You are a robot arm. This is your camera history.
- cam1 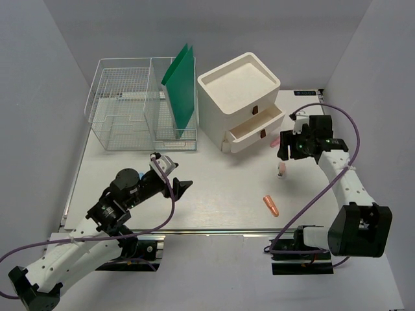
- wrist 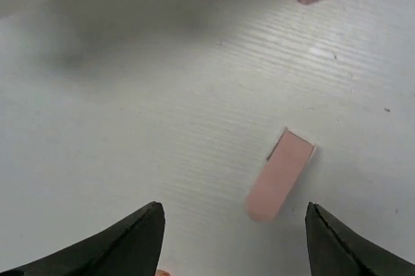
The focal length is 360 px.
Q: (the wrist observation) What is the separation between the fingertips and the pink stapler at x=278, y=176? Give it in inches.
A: 3.5 in.
